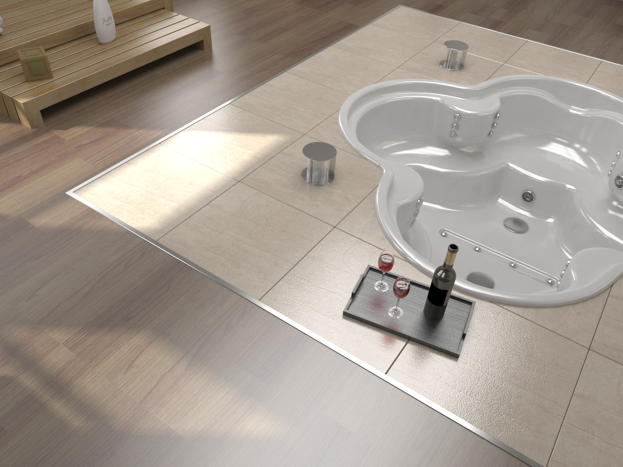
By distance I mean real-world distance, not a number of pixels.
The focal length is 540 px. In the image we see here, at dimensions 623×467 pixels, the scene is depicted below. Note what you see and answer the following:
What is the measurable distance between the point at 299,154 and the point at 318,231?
0.55 meters

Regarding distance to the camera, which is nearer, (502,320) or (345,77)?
(502,320)

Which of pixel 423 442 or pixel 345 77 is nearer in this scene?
pixel 423 442

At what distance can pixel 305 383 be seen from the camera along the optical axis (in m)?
1.63

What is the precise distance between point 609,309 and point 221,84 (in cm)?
223

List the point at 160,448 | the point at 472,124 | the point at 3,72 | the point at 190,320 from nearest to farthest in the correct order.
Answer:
the point at 160,448 < the point at 190,320 < the point at 3,72 < the point at 472,124

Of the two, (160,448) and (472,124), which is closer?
(160,448)

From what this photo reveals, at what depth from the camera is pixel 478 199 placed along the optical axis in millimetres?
3339

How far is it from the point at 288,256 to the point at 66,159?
1.17 meters

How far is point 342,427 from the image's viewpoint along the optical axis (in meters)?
1.53

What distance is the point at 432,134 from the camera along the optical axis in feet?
10.8

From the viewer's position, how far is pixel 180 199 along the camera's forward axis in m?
2.26

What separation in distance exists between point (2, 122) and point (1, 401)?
1.62 meters

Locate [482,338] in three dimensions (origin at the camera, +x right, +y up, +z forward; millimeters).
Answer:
(566, -348, 1791)

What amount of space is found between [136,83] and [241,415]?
2.14 metres

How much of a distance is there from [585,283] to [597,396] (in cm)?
56

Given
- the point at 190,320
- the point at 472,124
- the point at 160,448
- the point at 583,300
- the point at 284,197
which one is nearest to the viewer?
the point at 160,448

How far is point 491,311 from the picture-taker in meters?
1.88

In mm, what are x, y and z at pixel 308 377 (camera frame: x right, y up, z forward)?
(-10, -441, 1645)

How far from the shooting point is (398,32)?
374cm

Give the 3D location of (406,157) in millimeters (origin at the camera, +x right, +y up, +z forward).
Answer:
(581, 466, 3292)

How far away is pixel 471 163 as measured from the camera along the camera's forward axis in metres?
3.27

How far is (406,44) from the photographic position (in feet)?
11.8
